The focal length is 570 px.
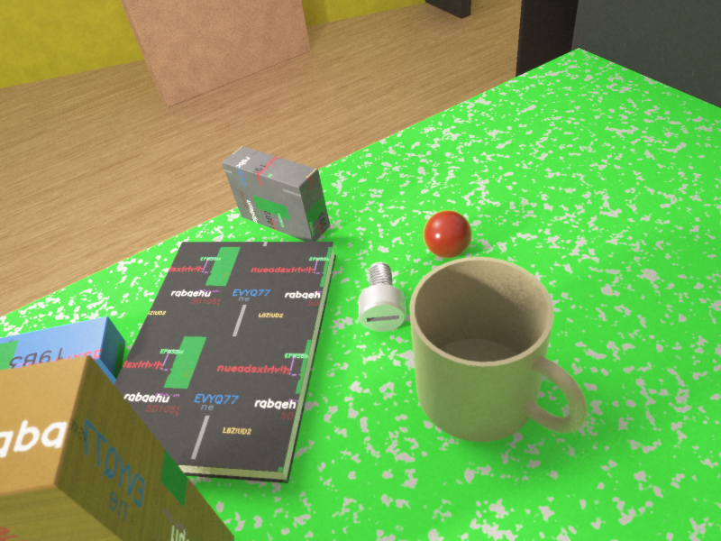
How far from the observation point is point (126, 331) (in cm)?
50.4

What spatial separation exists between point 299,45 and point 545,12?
1.015 metres

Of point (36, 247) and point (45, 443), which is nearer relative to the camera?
point (45, 443)

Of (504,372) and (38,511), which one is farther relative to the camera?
(504,372)

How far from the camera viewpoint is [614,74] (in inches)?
27.41

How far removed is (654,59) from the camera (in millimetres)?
665

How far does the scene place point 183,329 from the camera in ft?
1.552

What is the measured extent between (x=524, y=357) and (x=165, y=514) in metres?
0.207

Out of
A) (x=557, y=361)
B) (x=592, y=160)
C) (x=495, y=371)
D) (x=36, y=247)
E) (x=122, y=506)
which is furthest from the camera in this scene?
(x=36, y=247)

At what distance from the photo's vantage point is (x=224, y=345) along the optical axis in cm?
45.6

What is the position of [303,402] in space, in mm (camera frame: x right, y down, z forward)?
(-43, 100, 431)

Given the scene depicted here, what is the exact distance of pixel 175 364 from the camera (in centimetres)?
44.9

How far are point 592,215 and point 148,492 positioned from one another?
0.444 metres

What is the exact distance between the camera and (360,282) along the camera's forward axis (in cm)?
51.0

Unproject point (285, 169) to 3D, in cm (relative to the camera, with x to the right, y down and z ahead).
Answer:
(-6.9, -9.3, 52.2)

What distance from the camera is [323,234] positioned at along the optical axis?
56.0 cm

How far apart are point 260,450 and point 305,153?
5.098ft

